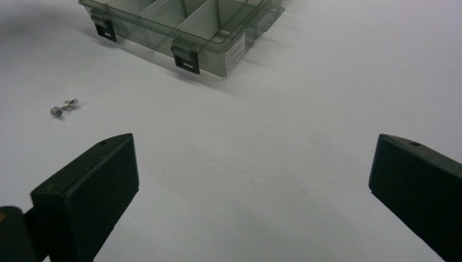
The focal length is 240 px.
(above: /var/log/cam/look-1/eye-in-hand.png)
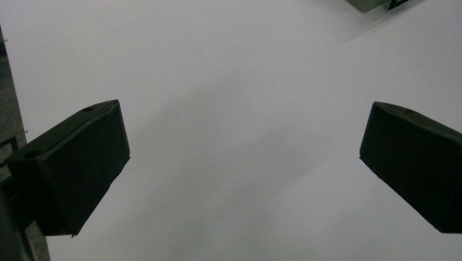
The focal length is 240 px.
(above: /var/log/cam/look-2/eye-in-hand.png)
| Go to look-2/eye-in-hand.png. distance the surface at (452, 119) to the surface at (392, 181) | 17.5 centimetres |
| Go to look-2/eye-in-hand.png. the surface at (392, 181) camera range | 7.9 centimetres |
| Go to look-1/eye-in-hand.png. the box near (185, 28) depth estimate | 21.6 centimetres |
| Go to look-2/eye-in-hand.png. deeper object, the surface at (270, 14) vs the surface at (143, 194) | The surface at (270, 14) |
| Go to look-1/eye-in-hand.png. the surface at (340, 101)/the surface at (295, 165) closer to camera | The surface at (295, 165) |
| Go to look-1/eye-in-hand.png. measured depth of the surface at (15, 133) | 21.8 centimetres |
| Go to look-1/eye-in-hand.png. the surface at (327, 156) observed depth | 18.4 centimetres |
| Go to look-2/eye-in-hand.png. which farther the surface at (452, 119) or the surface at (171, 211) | The surface at (452, 119) |
